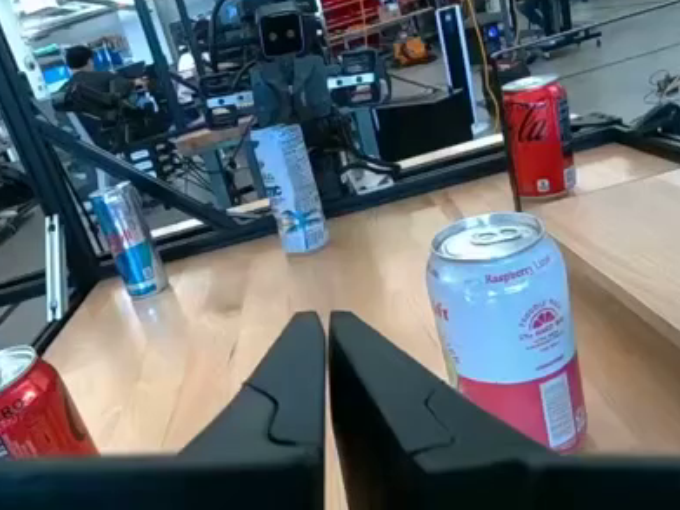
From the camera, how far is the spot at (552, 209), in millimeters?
I'd estimate 493 millimeters.

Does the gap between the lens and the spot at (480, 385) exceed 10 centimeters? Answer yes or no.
Yes.

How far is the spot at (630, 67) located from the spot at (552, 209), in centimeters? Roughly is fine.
Around 431 centimeters, point to point.

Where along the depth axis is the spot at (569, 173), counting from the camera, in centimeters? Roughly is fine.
It's roughly 63 centimeters from the lens.

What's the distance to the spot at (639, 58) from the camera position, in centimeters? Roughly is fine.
About 413 centimeters.

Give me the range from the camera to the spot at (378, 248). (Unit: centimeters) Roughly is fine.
Approximately 63 centimeters.

